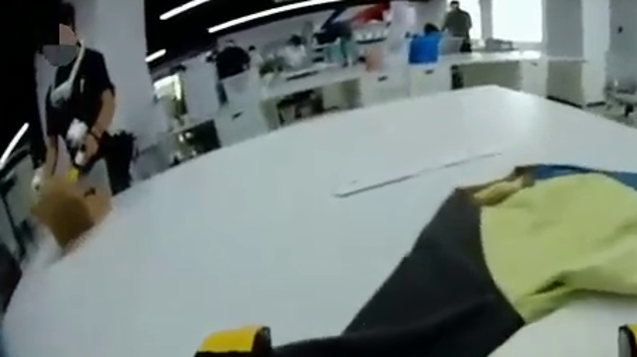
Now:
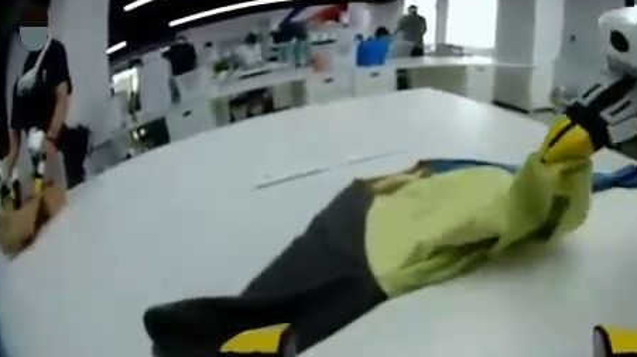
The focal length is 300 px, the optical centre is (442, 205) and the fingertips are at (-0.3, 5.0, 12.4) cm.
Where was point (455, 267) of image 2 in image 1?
[589, 285]
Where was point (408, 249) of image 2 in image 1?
[538, 267]
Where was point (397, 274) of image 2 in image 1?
[531, 296]
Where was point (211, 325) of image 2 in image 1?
out of view
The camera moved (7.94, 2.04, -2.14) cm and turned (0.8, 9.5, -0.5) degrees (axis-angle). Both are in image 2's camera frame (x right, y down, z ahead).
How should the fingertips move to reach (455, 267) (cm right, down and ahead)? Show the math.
Same point in image 1: (589, 285)
Lens distortion: too large to triangulate
Depth ≈ 29.1 cm
Right of the camera = (x - centre x) × depth / focal length = (455 - 442) × 29.1 / 300 = 1.3 cm
Down from the camera = (y - centre y) × depth / focal length = (267 - 205) × 29.1 / 300 = 6.0 cm
Offset = (right, down, depth) - fingertips = (1.3, 6.0, 29.1) - (-0.3, 5.0, 12.4) = (1.6, 1.0, 16.7) cm
Between the fingers? no
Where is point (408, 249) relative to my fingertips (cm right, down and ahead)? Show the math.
Same point in image 1: (538, 267)
Lens distortion: small
With the camera's turn undone = (538, 267) rotated by (-0.8, -9.5, 0.5) degrees = (485, 270)
Parallax in x = 485 - 408 = 77 px
Pixels from centre = 485 - 442 = 43 px
Depth = (focal length × move right - pixels from centre × move ahead) / parallax = (300 × 7.94 - 43 × (-2.14)) / 77 = (2382 - (-92.02)) / 77 = 2474.02 / 77 = 32.1 cm
Right of the camera = (x - centre x) × depth / focal length = (408 - 442) × 32.1 / 300 = -3.6 cm
Down from the camera = (y - centre y) × depth / focal length = (249 - 205) × 32.1 / 300 = 4.7 cm
Offset = (right, down, depth) - fingertips = (-3.6, 4.7, 32.1) - (-0.3, 5.0, 12.4) = (-3.3, -0.3, 19.7) cm
Between the fingers? no
